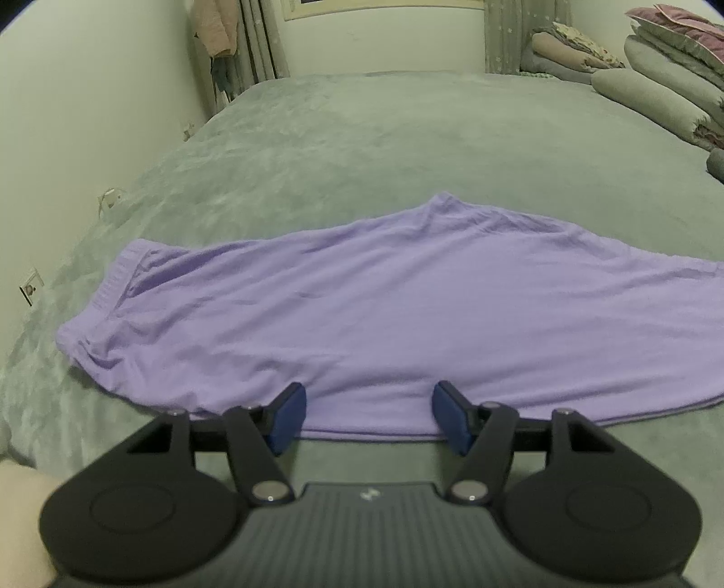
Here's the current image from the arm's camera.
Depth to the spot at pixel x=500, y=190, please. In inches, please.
11.2
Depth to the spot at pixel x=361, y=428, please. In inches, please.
5.3
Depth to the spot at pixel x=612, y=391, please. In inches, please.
5.2
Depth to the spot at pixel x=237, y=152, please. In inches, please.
17.3
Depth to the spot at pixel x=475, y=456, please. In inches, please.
2.8
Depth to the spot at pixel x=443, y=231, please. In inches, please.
9.0
